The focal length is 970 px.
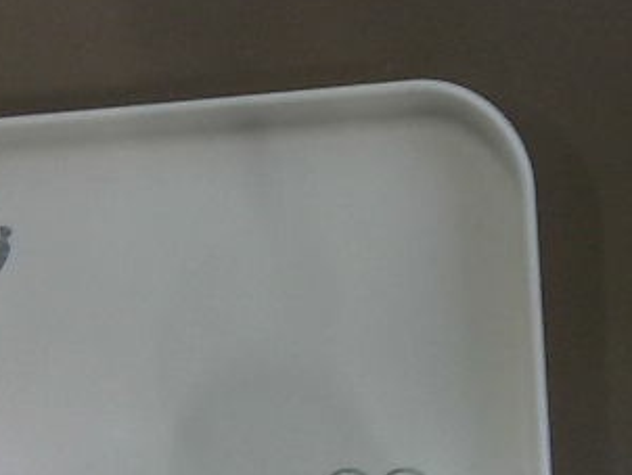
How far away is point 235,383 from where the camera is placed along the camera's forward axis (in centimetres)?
33.2

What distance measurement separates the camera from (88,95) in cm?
34.1

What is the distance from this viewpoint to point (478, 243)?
293 millimetres

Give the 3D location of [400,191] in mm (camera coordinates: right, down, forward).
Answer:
(26, -14, 301)

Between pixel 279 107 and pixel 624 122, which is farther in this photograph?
pixel 279 107

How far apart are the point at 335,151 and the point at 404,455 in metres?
0.099

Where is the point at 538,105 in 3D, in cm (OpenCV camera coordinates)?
(6.6, -3.9, 28.2)

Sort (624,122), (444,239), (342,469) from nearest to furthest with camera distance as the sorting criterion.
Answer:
1. (624,122)
2. (444,239)
3. (342,469)

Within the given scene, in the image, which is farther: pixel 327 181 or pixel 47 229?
pixel 47 229

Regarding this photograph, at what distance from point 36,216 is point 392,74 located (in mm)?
139

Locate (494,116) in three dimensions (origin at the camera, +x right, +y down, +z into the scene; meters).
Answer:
(0.052, -0.035, 0.278)

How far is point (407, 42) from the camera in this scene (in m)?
0.296

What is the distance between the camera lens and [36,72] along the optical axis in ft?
1.141

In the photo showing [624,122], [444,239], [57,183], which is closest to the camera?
[624,122]

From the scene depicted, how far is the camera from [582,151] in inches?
10.99

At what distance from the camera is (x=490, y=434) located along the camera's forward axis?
11.78 inches

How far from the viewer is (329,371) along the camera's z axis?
1.043 feet

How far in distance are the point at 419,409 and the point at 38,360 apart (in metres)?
0.141

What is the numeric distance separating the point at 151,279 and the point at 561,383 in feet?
0.466

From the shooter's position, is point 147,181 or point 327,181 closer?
point 327,181

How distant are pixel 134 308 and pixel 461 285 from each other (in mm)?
116

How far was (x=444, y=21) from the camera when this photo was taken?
0.953 ft

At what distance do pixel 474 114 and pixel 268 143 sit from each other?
2.79 inches
